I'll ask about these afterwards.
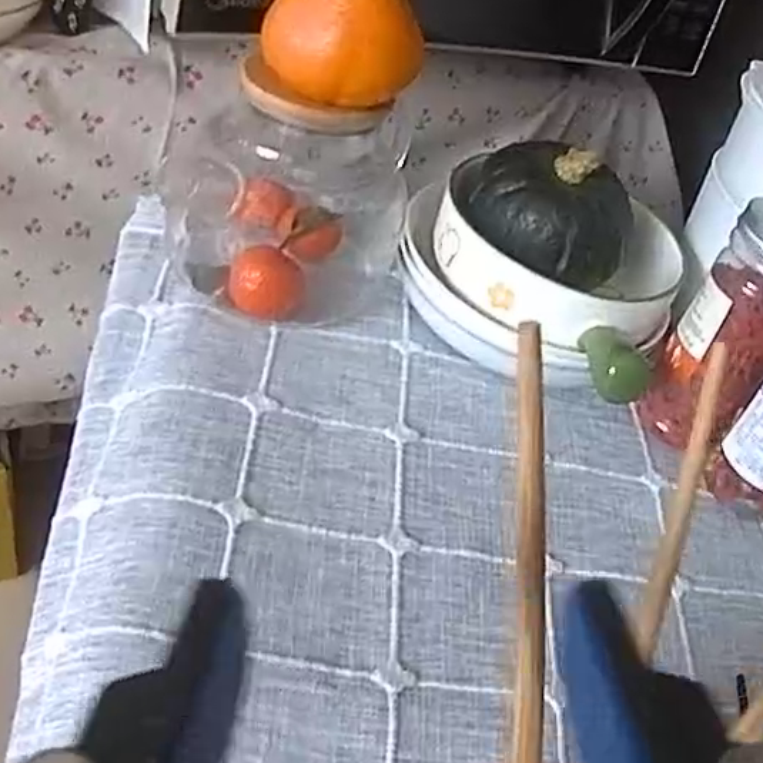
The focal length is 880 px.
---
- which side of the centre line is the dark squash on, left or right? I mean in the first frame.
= right
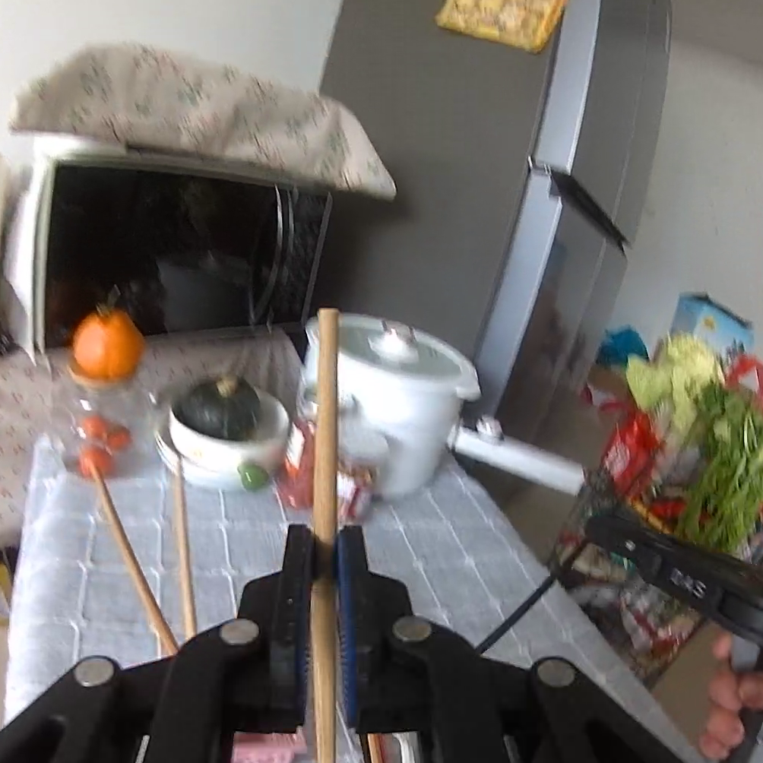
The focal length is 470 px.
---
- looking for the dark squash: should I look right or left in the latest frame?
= left
